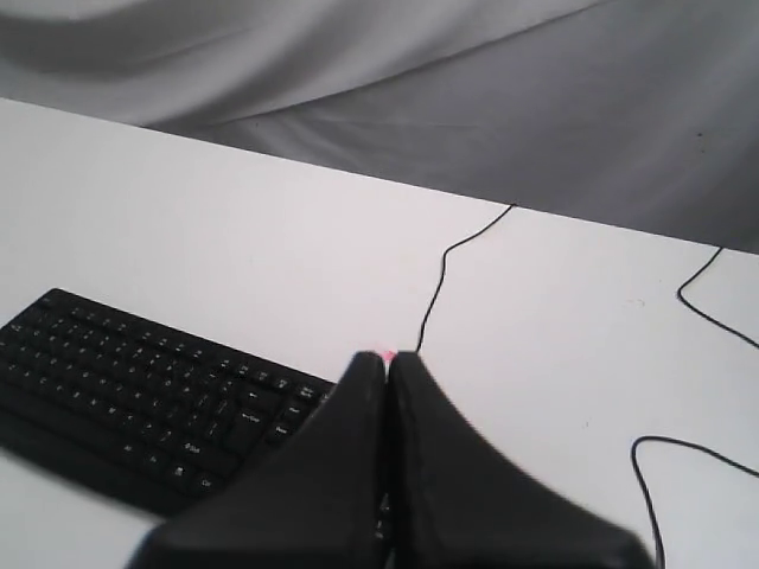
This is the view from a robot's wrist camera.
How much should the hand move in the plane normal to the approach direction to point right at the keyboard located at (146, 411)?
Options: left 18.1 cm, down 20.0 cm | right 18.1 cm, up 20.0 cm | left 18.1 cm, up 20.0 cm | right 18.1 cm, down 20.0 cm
left 18.1 cm, down 20.0 cm
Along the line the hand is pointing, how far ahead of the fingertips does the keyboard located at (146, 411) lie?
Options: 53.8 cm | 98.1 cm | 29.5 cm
29.5 cm
